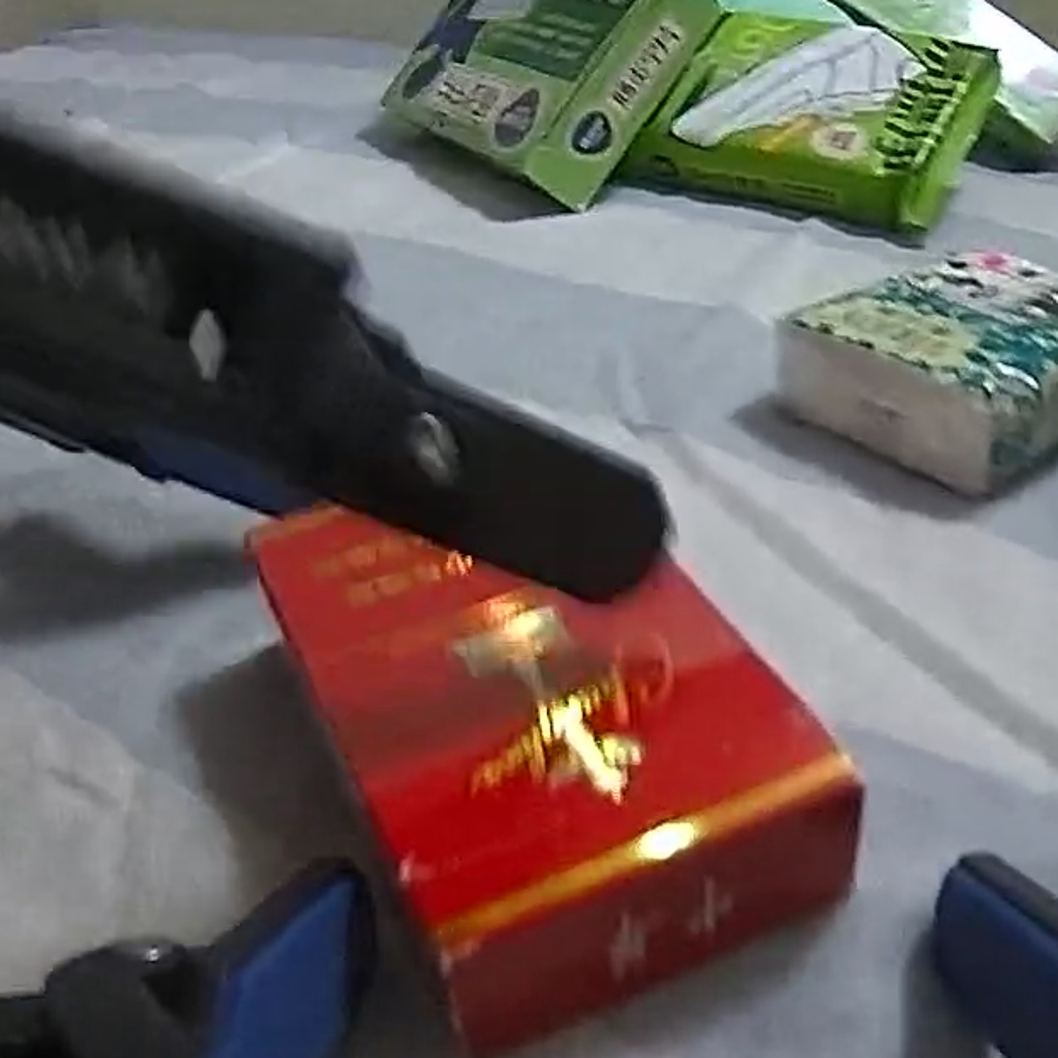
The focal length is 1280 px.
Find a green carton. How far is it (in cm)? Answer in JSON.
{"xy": [842, 121], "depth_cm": 38.0}
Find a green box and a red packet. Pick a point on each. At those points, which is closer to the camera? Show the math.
Green box: at (549, 58), depth ~ 38.7 cm
Red packet: at (597, 798), depth ~ 14.7 cm
Comparison: 14.7 < 38.7
Closer: red packet
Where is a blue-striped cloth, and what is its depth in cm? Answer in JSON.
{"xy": [19, 728], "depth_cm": 21.8}
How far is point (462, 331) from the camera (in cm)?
33.8
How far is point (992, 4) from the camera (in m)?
0.44
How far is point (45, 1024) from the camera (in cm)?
8.7
